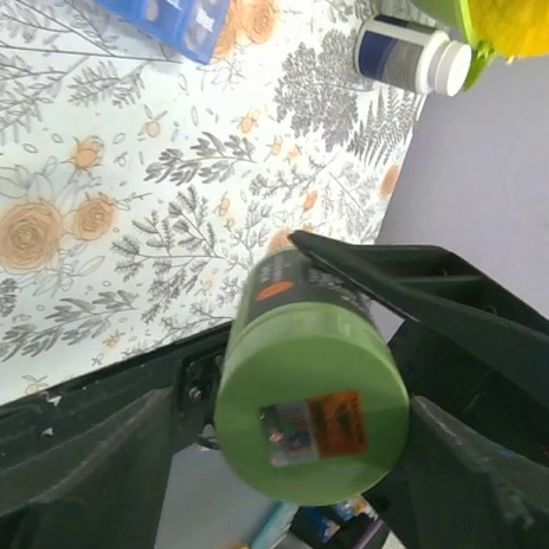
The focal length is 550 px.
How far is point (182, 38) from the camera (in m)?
0.284
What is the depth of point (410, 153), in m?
0.694
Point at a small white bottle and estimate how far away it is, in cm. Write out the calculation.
Location: (412, 56)
Edges: (358, 42), (468, 72)
Size in pixels = sqrt((468 - 358)**2 + (72 - 42)**2) = 114 px
Real size ~ 9.4 cm
Depth = focal length * real size / size in pixels = 550 * 9.4 / 114 = 45.4 cm
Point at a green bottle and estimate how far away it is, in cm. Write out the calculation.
Location: (310, 417)
Edges: (226, 361), (408, 399)
Size in pixels = sqrt((408 - 226)**2 + (399 - 361)**2) = 186 px
Real size ~ 4.6 cm
Depth = focal length * real size / size in pixels = 550 * 4.6 / 186 = 13.6 cm
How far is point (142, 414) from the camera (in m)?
0.121
